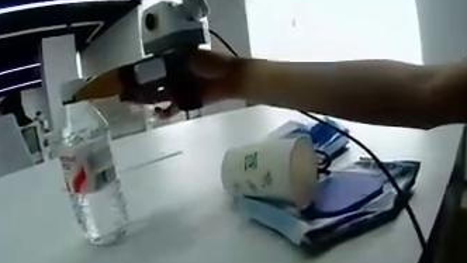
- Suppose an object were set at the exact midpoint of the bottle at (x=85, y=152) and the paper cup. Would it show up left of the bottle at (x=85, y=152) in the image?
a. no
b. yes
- a.
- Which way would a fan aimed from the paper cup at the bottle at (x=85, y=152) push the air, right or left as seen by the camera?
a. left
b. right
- a.
